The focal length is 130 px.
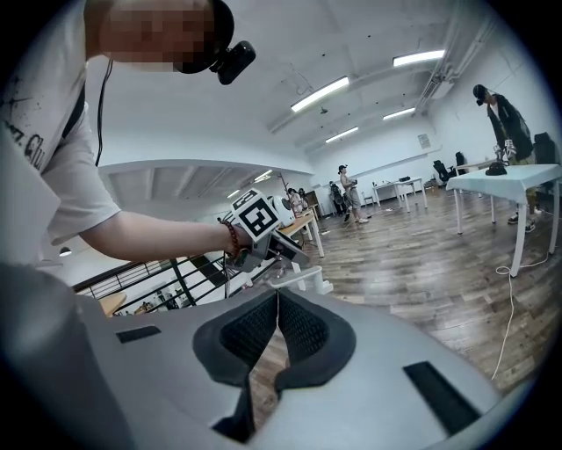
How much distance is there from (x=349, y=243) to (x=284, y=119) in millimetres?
3770

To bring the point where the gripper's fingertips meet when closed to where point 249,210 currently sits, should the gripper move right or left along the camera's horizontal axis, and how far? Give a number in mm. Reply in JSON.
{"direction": "left", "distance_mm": 43}

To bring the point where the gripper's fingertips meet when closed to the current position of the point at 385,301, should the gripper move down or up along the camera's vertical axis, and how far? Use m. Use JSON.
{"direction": "down", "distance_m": 0.621}

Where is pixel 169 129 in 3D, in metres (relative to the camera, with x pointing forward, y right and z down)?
(1.463, -1.701, -1.429)

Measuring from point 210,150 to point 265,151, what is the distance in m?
1.696

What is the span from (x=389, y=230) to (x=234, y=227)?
2.941 metres

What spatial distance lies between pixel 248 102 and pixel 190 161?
6.697ft

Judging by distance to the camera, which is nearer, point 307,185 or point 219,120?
point 219,120

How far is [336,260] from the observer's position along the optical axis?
75.19 inches

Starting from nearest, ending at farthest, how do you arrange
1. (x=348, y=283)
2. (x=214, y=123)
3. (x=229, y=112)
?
(x=348, y=283) < (x=214, y=123) < (x=229, y=112)

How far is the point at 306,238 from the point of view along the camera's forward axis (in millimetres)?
3666

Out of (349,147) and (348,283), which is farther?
(349,147)

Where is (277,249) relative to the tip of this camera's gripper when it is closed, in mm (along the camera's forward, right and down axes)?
(168, 6, 5)

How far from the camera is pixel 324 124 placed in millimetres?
4125

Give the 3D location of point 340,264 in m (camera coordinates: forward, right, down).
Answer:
(1.766, 0.886, 0.611)

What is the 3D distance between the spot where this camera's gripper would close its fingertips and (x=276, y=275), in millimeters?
2144

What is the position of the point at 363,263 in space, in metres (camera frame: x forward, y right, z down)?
(1.548, 1.132, 0.553)

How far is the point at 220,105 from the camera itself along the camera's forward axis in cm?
227.2

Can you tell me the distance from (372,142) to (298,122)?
11.385 feet

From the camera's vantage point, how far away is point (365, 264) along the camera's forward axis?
1504 mm

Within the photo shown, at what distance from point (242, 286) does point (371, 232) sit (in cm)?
266.8

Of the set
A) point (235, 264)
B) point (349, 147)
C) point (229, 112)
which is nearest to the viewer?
point (235, 264)

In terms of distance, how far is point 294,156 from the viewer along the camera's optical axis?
4785mm

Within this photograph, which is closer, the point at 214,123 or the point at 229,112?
the point at 214,123

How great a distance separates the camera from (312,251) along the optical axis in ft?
8.614

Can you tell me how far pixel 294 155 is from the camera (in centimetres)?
482.9

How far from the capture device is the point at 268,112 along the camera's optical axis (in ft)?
9.826
